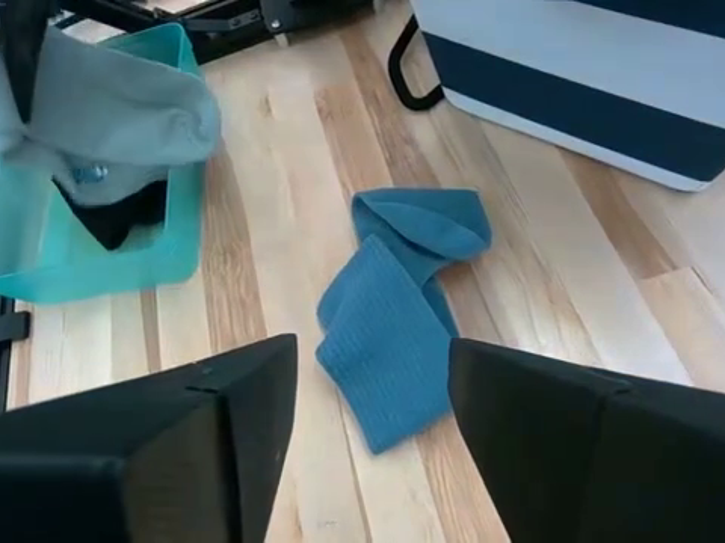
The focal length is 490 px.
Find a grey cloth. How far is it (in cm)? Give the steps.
Location: (123, 122)
Edge pixels: (62, 187), (108, 48)
Size in the image = √((108 - 62)² + (187 - 48)²) = 146 px
Actual size ≈ 11.5 cm
Depth = focal length · actual size / size in the image = 490 · 11.5 / 146 = 38.6 cm
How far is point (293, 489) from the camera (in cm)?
32.6
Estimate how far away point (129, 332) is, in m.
0.41
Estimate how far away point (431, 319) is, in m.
0.33
